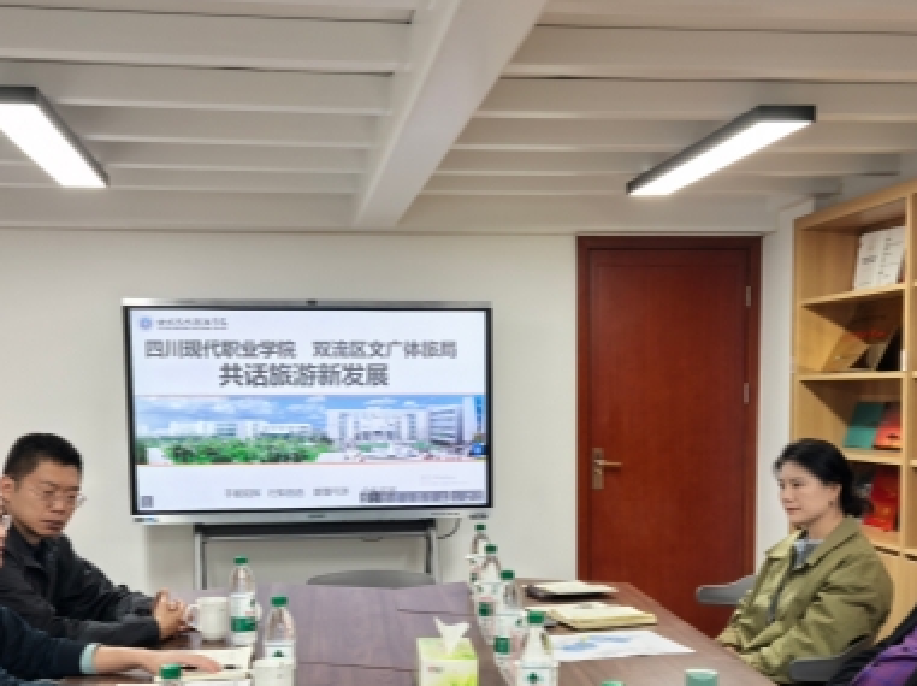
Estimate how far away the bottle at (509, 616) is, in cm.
275.9
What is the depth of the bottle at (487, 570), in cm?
320.2
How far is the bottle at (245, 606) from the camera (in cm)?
298.6
